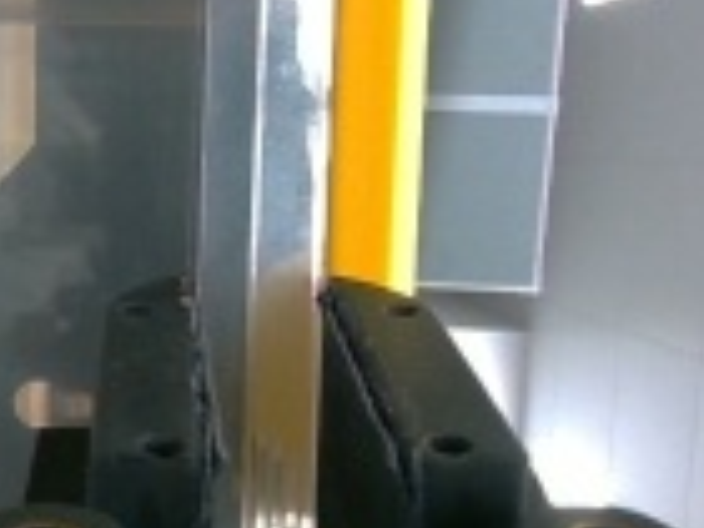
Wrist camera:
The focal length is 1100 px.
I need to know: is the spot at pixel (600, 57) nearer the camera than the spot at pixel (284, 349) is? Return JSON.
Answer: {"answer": false}
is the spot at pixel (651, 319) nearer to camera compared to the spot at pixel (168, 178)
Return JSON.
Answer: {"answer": false}
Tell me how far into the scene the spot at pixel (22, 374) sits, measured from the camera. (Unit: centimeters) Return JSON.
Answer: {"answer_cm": 9.5}
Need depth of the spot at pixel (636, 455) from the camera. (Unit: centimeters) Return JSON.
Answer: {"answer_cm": 271.1}
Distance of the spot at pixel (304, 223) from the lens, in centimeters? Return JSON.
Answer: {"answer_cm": 8.7}
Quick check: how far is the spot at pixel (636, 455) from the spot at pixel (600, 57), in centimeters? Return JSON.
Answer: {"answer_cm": 93.9}
